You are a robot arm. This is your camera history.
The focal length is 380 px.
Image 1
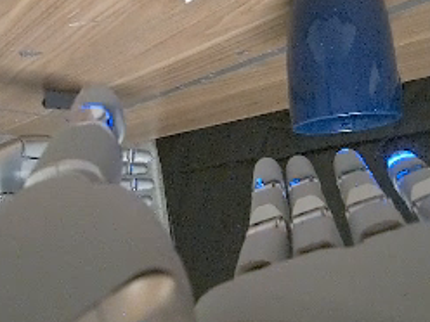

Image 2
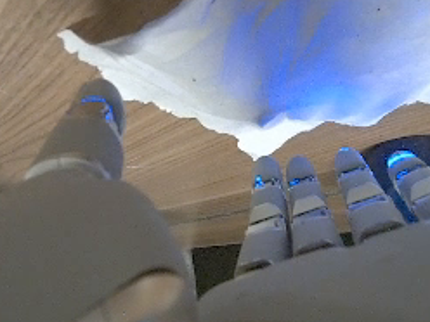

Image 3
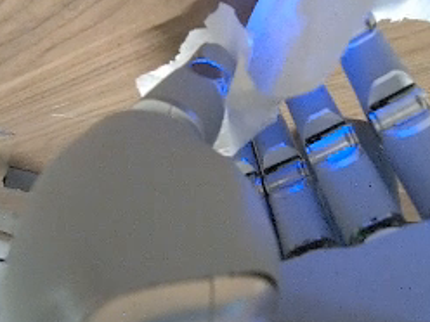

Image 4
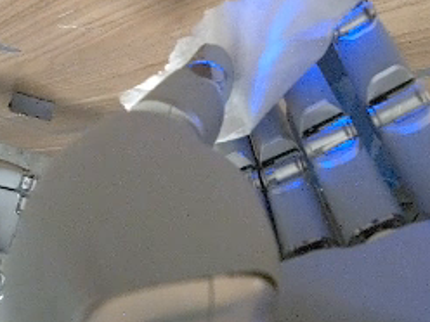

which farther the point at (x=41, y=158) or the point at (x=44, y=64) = The point at (x=41, y=158).
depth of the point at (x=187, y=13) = 11.2 inches.
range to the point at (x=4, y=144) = 33.0 inches.
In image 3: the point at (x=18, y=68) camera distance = 9.8 inches.
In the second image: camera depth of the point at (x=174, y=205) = 19.2 inches.
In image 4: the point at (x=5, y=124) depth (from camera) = 25.8 inches.
